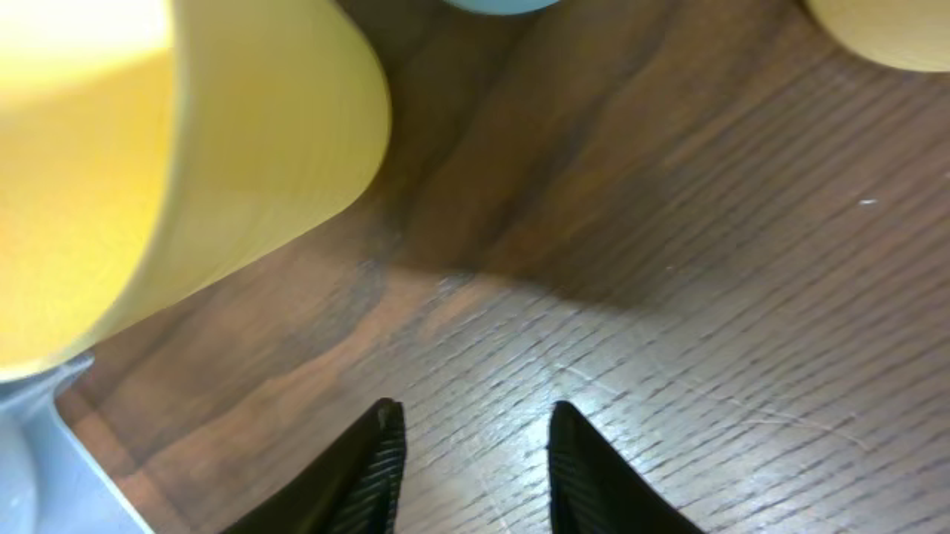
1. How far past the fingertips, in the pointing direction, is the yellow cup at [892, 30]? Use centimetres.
3.9 cm
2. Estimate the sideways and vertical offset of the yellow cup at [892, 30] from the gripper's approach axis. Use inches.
3.4 in to the right and 2.9 in up
